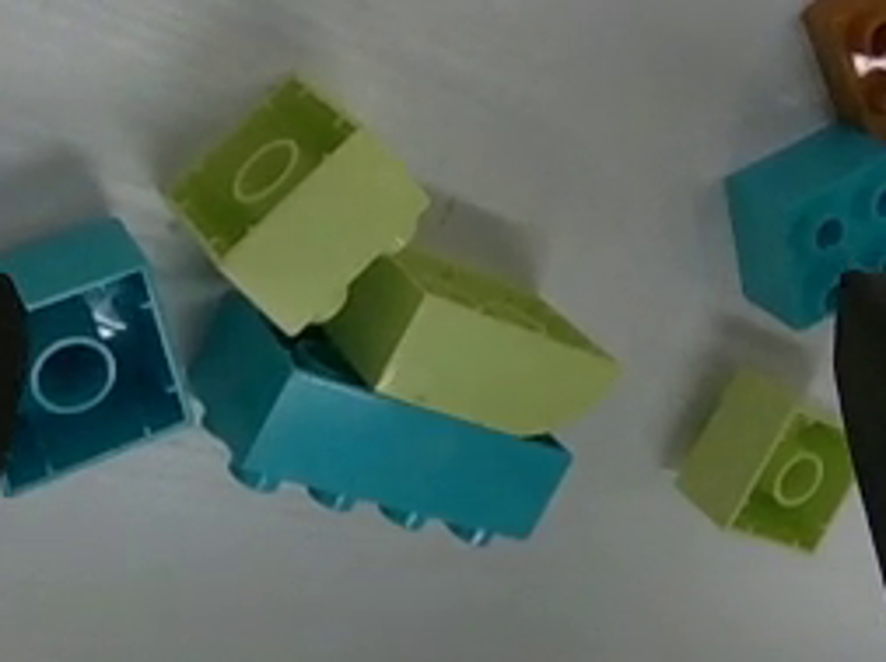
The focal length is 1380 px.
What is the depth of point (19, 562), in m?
0.243
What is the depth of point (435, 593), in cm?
29.2
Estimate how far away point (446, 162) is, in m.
0.257
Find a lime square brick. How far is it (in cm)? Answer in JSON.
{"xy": [302, 194], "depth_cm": 21.1}
